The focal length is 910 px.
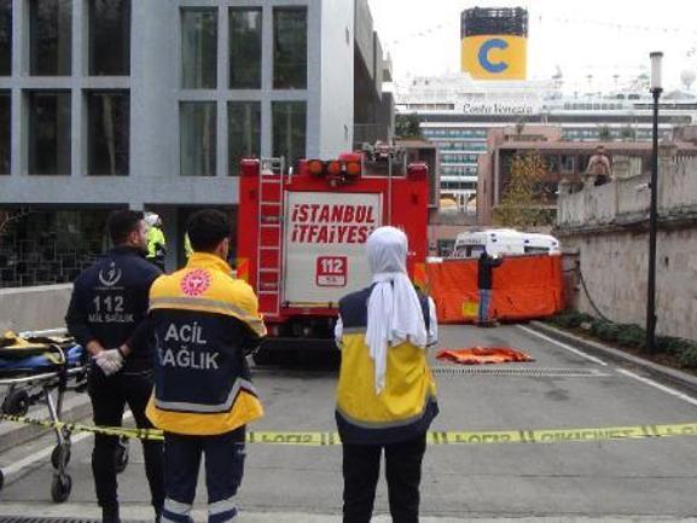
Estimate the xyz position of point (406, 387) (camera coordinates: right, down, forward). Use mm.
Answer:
(283, 612, 4449)

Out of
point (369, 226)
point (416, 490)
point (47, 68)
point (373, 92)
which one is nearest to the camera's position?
point (416, 490)

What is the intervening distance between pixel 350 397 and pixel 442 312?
2018 centimetres

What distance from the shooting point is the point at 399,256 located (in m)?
4.54

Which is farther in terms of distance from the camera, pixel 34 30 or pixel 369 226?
pixel 34 30

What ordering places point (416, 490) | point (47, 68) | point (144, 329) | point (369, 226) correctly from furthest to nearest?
1. point (47, 68)
2. point (369, 226)
3. point (144, 329)
4. point (416, 490)

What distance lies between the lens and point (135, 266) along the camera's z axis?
557cm

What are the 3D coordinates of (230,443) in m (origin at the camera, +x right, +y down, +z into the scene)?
(-0.58, 0.90, 4.53)

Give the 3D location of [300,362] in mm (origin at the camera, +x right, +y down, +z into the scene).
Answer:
(-776, 1635, 14789)

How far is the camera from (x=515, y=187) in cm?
6703

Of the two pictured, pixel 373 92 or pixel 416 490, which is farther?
pixel 373 92

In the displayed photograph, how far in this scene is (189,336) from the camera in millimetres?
4467

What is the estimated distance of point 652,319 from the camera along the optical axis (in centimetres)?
1571

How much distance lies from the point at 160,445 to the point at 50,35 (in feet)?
106

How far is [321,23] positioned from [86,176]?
10457 millimetres

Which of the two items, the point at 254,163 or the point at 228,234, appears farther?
the point at 254,163

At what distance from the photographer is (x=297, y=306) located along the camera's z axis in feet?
42.1

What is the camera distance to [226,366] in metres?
4.49

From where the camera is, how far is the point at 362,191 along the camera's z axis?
12.9 meters

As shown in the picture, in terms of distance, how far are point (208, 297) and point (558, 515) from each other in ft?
10.4

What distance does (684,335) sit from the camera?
16.2 m

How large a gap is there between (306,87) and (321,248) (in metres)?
22.9

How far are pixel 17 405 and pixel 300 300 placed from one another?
6601 millimetres
